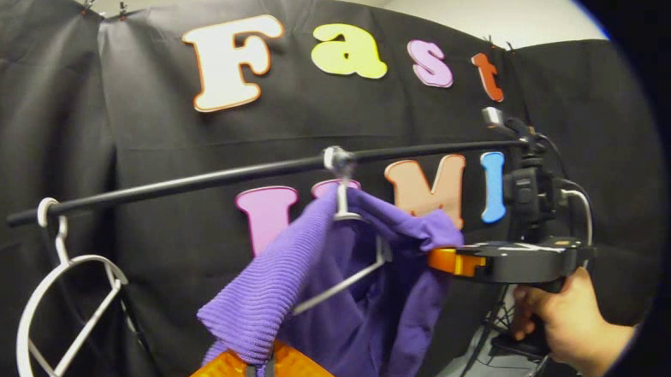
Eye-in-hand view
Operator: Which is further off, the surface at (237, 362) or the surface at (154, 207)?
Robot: surface at (154, 207)
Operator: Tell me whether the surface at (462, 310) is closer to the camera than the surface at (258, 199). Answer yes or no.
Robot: No.
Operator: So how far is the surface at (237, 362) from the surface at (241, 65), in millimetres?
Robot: 709
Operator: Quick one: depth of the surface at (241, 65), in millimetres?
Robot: 608
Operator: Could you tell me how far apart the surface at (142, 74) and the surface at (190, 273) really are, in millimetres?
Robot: 598
